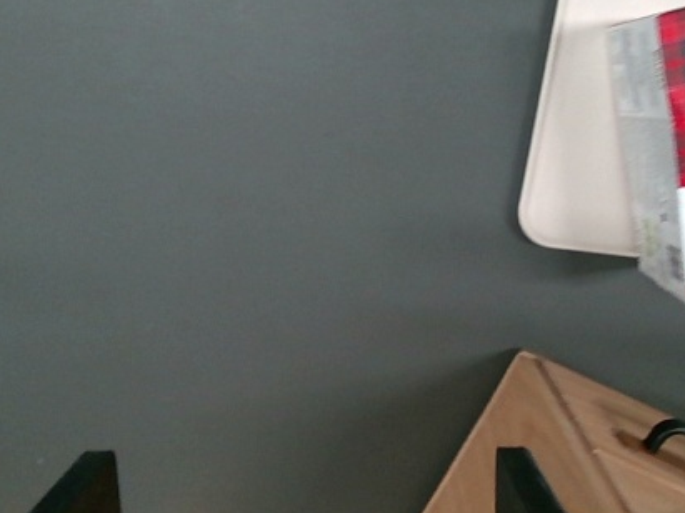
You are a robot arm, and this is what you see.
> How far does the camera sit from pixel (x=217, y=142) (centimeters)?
56.0
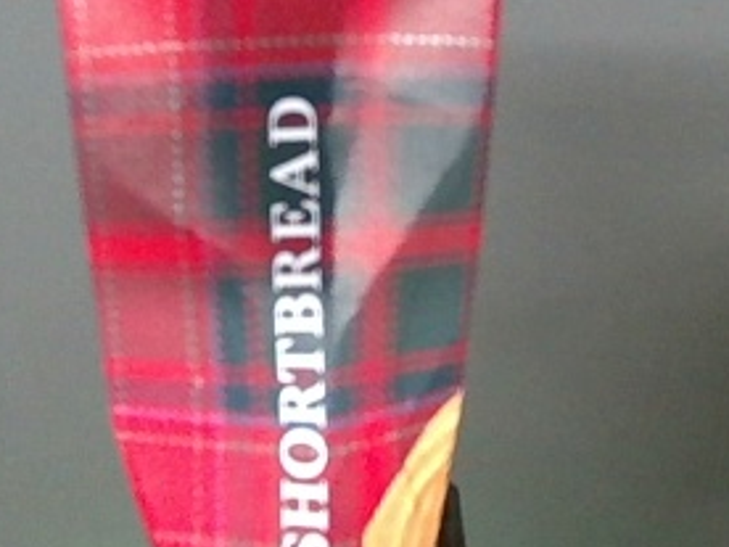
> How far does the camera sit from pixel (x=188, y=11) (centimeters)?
9.0
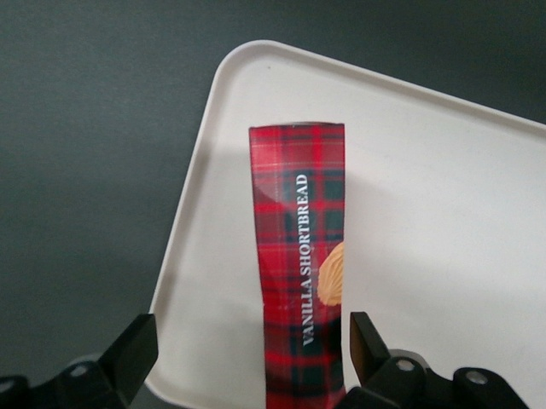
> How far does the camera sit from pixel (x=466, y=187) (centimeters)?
23.5
